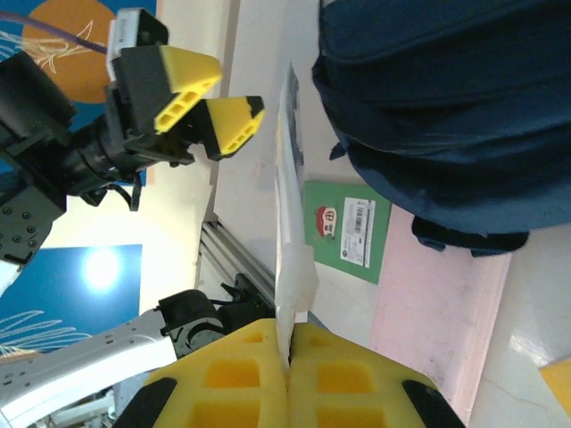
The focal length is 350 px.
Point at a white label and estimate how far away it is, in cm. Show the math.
Position in the image: (359, 209)
Edge pixels: (354, 262), (360, 199)
Size in the image = √((360 - 354)² + (262 - 199)²) = 63 px
True size ≈ 6.3 cm
Distance = focal length × true size / size in the image = 350 × 6.3 / 63 = 35.0 cm
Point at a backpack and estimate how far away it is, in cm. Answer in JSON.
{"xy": [444, 94], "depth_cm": 20.3}
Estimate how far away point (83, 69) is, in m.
0.577
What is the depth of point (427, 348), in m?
0.259
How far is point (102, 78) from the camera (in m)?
0.595
